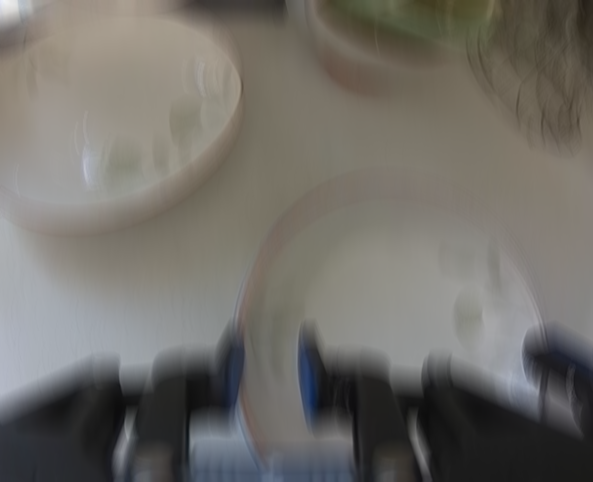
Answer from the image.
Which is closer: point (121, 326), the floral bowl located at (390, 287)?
Point (121, 326).

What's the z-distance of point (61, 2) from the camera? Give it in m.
0.259 m.

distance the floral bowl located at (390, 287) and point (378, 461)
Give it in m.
0.191 m.

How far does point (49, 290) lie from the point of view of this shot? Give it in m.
0.202 m.

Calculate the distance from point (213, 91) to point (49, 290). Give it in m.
0.162 m.

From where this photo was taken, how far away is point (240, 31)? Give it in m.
0.306 m.

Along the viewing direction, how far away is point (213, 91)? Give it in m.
0.255 m.

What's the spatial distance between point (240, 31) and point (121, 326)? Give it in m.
0.247 m.

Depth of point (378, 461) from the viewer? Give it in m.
0.061 m.

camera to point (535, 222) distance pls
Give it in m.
0.308 m.

